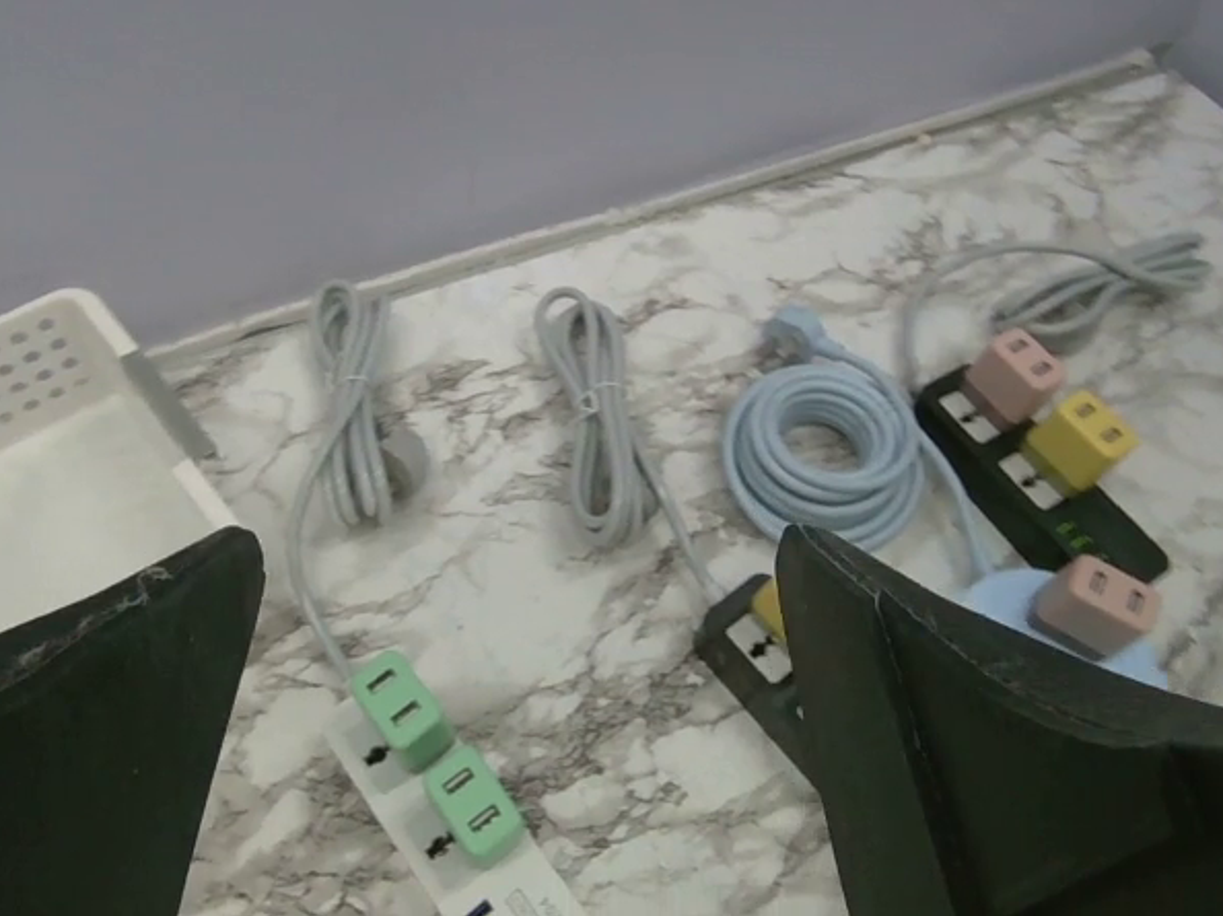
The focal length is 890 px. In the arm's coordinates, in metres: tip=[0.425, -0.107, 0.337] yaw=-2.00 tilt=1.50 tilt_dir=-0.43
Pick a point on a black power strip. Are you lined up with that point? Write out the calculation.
Black power strip: at (1057, 527)
Going straight down, the gripper lands at: (522, 868)
Offset right in the picture ≈ 0.289 m
Offset up in the picture ≈ 0.169 m
Picture right, in the arm's axes = (cos(yaw), sin(yaw)) = (cos(-2.00), sin(-2.00)) = (-0.416, -0.909)
Picture up, in the arm's axes = (-sin(yaw), cos(yaw)) = (0.909, -0.416)
Move = offset right × picture right + offset up × picture up = 0.289 × (-0.416, -0.909) + 0.169 × (0.909, -0.416) = (0.033, -0.333) m
Target = tip + move = (0.425, -0.107) + (0.033, -0.333) = (0.458, -0.440) m
Length of the move = √(0.033² + (-0.333)²) = 0.335 m
Lined up (within 0.02 m)? 0.335 ≥ 0.02, so no
